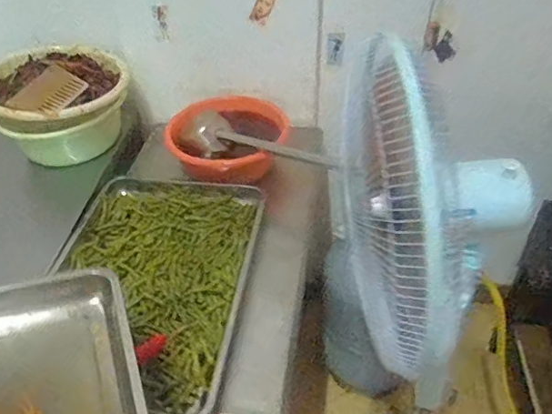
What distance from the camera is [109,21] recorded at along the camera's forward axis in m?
1.27

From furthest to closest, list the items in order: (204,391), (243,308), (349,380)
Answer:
1. (349,380)
2. (243,308)
3. (204,391)

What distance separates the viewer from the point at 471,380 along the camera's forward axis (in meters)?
1.65

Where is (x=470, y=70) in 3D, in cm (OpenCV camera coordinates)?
(46.7, -32.9, 131.0)

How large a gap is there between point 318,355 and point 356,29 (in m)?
0.92

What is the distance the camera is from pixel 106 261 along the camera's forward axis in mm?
993

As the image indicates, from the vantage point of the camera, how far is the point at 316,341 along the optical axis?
1446 mm

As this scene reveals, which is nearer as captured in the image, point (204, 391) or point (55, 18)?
point (204, 391)

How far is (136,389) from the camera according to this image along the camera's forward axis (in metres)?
0.55

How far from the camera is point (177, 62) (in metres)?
1.33

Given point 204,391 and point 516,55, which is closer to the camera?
point 204,391

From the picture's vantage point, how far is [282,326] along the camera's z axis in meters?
0.93

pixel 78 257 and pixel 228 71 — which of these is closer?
pixel 78 257

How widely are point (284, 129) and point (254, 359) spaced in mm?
636

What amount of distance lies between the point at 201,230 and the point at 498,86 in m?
0.82

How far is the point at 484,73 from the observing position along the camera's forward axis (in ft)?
4.32

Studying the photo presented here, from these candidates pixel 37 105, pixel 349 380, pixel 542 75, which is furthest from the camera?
pixel 349 380

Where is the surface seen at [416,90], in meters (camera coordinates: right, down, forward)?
(0.141, -0.117, 0.540)

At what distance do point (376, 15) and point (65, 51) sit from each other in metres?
0.79

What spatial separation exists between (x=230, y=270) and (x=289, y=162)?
277 mm

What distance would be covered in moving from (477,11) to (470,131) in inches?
14.58

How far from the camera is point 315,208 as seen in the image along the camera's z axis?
111.0 centimetres

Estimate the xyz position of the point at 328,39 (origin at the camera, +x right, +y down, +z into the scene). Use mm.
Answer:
(122, -401, 1268)
